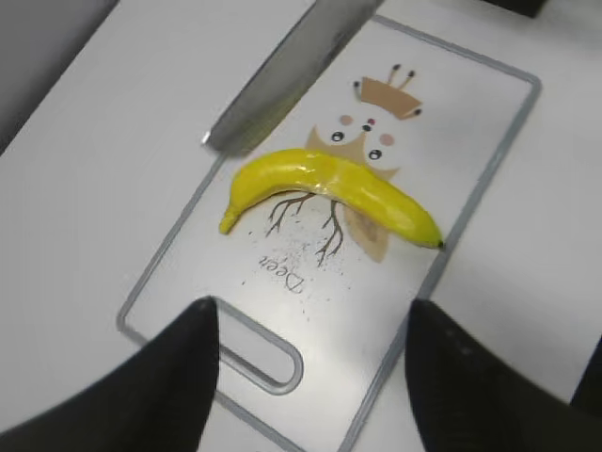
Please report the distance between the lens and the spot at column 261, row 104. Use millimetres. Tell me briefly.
Around 434mm.
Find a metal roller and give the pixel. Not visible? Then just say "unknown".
unknown
